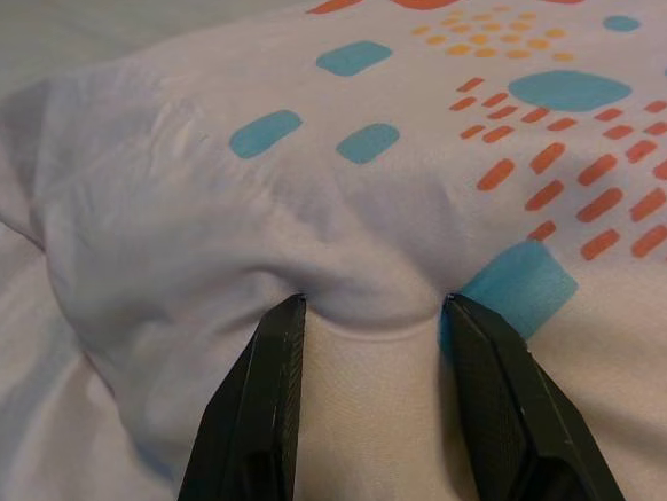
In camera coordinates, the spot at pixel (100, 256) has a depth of 14 cm.
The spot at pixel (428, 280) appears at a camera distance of 11 cm.
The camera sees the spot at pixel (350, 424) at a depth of 10 cm.
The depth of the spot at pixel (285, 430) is 7 cm.
